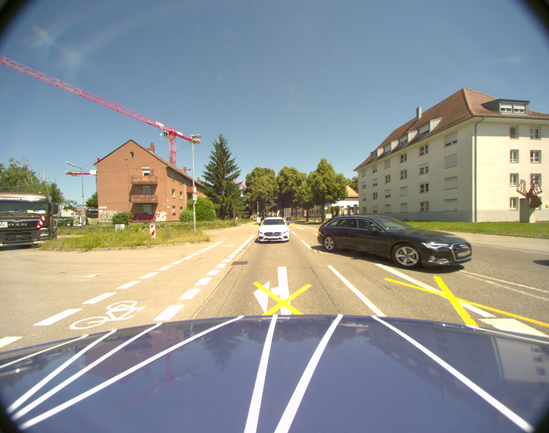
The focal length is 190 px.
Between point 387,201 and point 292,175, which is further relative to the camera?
point 292,175

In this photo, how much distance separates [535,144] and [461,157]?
26.4 feet

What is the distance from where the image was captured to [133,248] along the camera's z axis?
1016 centimetres

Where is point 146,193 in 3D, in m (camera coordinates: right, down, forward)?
(-21.17, -4.15, 31.62)

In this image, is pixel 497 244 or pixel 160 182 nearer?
pixel 497 244

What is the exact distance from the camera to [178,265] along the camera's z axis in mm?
7068

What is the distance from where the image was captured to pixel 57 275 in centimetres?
616

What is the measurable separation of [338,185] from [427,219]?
13.2 m

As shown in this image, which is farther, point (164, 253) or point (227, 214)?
point (227, 214)

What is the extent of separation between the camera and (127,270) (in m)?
6.50

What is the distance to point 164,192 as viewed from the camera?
2855 centimetres

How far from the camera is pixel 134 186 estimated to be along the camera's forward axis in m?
28.0

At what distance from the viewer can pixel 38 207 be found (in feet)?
40.7

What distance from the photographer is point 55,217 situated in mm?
14623

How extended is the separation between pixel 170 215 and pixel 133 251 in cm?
2195

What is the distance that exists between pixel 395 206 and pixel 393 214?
151 cm

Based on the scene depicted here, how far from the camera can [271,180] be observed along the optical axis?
5280 cm

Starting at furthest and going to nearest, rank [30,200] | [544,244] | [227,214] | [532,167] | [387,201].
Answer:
[227,214] > [387,201] > [532,167] > [30,200] > [544,244]

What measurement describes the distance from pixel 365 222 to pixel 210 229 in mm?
19123

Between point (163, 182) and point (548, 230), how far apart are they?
3902 centimetres

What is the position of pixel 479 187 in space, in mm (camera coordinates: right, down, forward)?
(22417, -3392, 21232)

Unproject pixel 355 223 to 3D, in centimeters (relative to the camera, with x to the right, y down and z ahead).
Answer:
(278, 16, 674)

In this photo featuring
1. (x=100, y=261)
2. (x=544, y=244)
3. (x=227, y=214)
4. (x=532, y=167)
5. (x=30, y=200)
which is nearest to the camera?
(x=100, y=261)
